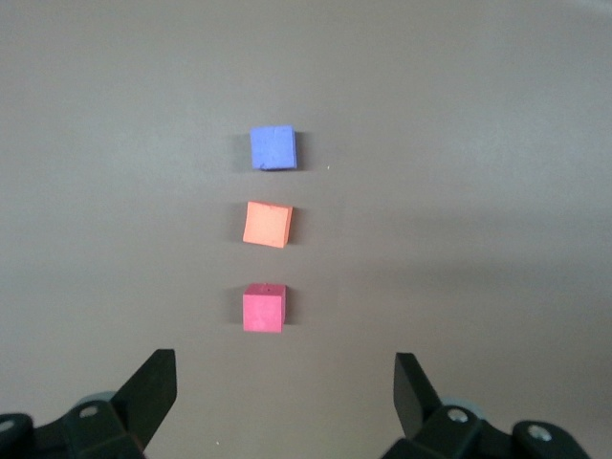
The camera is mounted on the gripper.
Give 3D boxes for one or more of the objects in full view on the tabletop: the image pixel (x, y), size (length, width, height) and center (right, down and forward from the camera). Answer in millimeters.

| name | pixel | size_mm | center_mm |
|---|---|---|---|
| pink cube | [263, 304] | [66, 63, 56] | [-62, 122, 598] |

